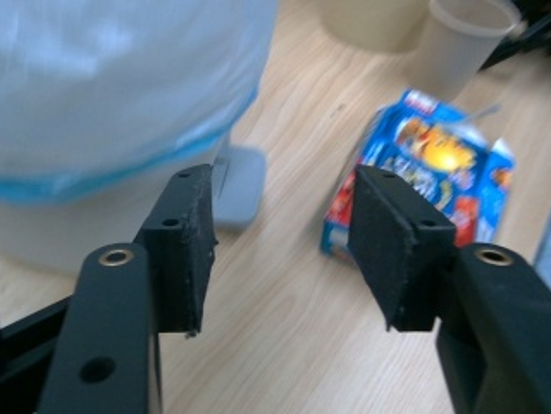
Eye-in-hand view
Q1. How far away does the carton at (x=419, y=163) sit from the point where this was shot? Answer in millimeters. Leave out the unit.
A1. 300

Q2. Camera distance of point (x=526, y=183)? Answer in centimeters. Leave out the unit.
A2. 33.8

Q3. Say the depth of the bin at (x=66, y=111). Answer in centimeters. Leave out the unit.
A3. 9.2

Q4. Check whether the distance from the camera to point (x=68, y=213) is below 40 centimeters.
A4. Yep.

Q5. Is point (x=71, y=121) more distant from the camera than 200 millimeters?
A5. Nope.

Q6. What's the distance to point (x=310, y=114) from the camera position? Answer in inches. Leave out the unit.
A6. 14.2

